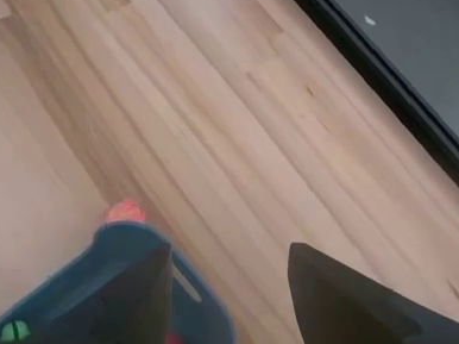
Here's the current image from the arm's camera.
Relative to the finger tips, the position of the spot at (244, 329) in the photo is lower.
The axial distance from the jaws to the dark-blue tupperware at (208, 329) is 3.6 in.
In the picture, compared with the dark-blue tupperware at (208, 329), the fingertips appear higher.
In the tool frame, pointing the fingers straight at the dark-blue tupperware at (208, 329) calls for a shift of 0.2 in to the left and 4.1 in down.
